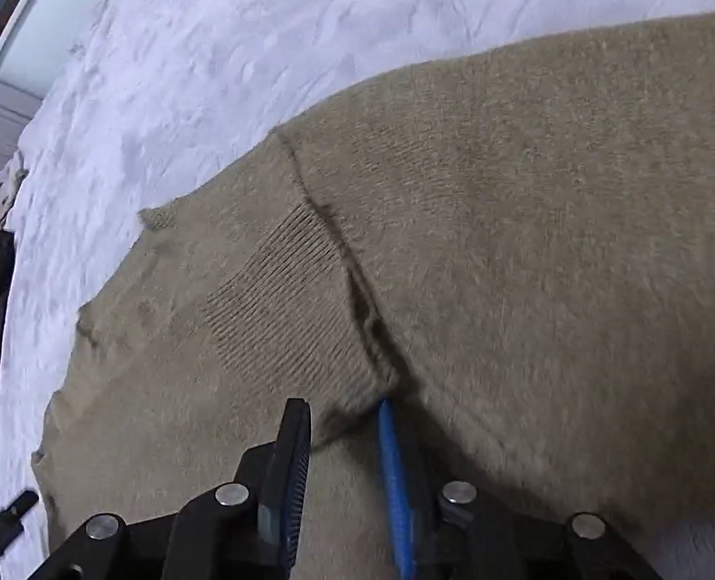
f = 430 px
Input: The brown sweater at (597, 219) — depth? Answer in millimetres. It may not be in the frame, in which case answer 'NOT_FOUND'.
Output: 100 millimeters
